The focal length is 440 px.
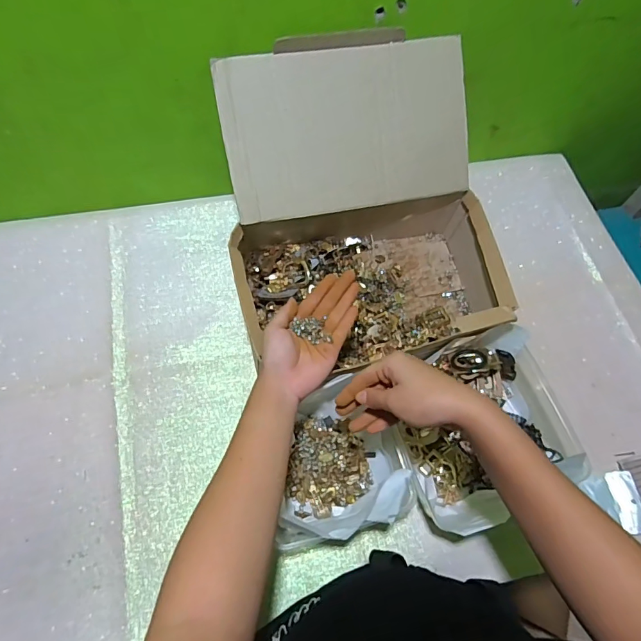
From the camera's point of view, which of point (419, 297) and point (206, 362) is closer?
point (206, 362)

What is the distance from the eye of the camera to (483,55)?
2.215 ft

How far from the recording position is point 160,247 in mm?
667

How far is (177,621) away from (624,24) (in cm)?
85.7

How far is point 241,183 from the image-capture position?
1.788ft

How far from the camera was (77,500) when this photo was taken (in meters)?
0.51

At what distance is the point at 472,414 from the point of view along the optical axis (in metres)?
0.36

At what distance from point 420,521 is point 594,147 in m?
0.76

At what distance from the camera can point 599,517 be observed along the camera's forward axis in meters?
0.33

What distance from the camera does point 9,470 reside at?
519mm

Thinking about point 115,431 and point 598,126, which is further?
point 598,126

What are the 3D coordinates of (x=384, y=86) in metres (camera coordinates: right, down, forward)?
(0.082, -0.297, 0.555)

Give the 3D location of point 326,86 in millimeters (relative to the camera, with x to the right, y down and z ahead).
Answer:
(7, -296, 552)

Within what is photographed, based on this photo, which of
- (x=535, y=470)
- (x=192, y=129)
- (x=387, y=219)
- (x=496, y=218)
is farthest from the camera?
(x=496, y=218)

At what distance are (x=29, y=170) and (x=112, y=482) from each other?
0.43 m

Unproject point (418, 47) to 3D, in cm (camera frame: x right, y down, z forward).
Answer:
(12.0, -33.8, 53.8)

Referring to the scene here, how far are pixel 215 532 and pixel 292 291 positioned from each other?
1.105ft

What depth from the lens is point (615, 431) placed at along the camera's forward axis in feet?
1.90

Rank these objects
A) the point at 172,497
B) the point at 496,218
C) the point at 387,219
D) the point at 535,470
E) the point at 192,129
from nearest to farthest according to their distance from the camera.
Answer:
the point at 535,470 → the point at 172,497 → the point at 192,129 → the point at 387,219 → the point at 496,218

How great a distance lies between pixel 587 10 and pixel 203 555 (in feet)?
2.53

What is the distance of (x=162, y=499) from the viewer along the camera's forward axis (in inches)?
20.26

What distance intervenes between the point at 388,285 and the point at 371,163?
0.555 feet
